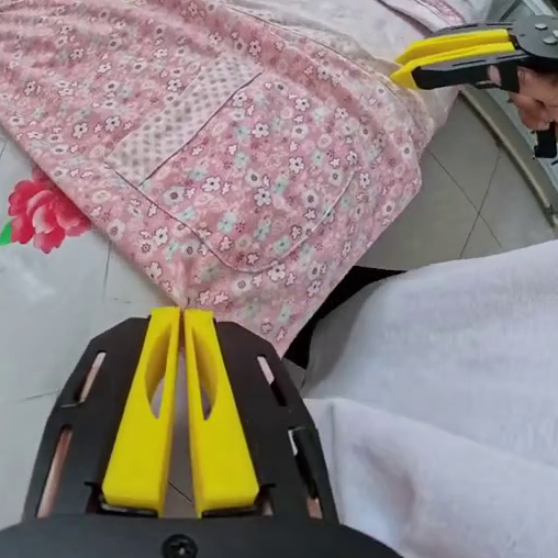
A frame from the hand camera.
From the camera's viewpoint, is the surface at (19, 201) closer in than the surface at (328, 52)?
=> yes
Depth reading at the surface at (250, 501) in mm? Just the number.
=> 58
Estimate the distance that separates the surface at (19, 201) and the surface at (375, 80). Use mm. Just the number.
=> 329
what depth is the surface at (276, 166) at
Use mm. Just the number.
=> 226
